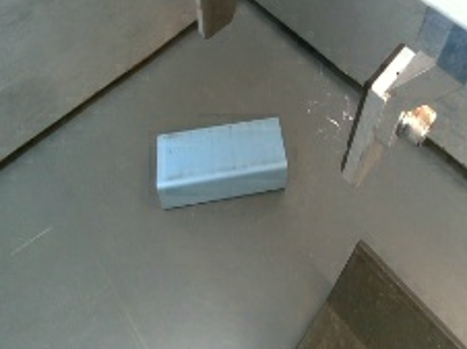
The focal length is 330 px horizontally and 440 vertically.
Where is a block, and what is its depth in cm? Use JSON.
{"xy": [199, 166], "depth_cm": 24.9}
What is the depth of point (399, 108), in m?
0.104
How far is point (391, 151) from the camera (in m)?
0.289
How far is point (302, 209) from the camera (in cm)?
26.2
